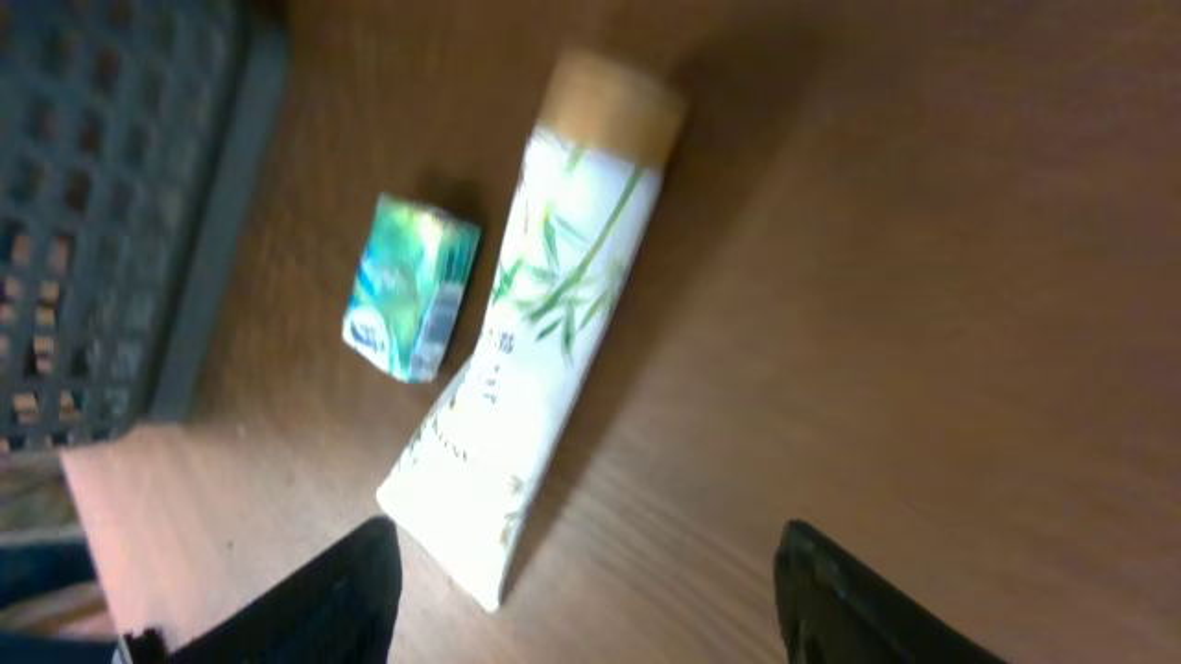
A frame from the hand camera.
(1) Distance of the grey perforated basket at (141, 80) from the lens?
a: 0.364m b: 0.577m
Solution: a
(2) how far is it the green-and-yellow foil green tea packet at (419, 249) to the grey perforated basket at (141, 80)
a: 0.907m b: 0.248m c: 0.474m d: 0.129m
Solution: b
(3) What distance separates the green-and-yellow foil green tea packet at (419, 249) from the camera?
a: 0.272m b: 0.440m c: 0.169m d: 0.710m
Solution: a
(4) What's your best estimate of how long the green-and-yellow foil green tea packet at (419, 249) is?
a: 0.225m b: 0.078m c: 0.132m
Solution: b
